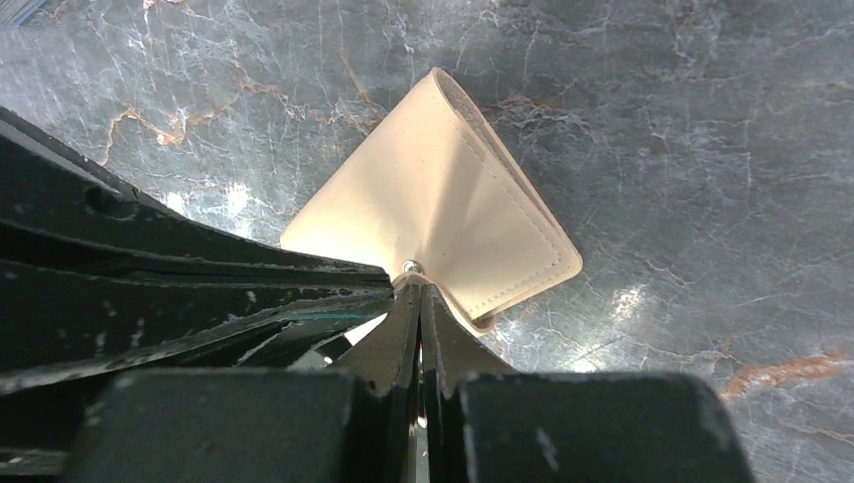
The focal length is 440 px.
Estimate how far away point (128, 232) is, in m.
0.087
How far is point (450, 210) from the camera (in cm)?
14.3
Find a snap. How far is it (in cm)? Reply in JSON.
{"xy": [409, 268], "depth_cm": 15.5}
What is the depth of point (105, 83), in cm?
23.8
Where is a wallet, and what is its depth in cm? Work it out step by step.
Pixel: (444, 215)
Edges: (355, 151), (510, 306)
Size in the image = √((510 - 355)² + (306 - 151)²) = 219 px
Actual size ≈ 7.7 cm
Depth = focal length · actual size / size in the image = 440 · 7.7 / 219 = 15.5 cm
